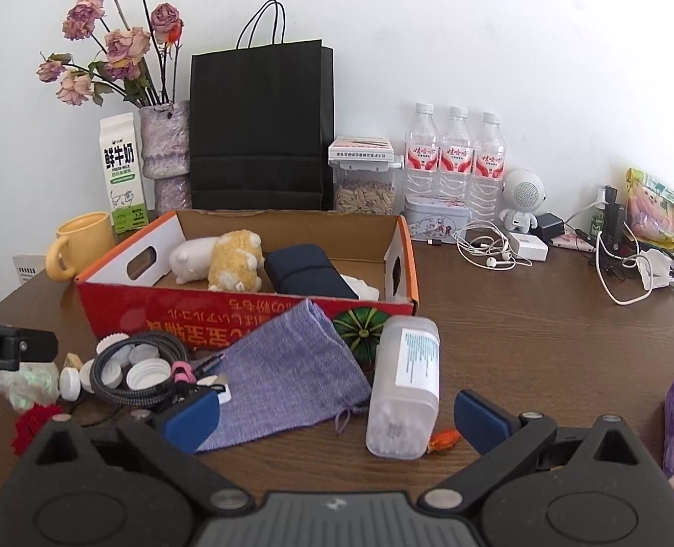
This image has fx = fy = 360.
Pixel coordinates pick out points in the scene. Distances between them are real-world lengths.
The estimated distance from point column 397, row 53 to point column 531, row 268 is 44.8 cm.
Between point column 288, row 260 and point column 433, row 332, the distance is 20.3 cm.
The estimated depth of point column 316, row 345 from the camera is 26.5 cm.
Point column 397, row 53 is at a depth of 58.1 cm.
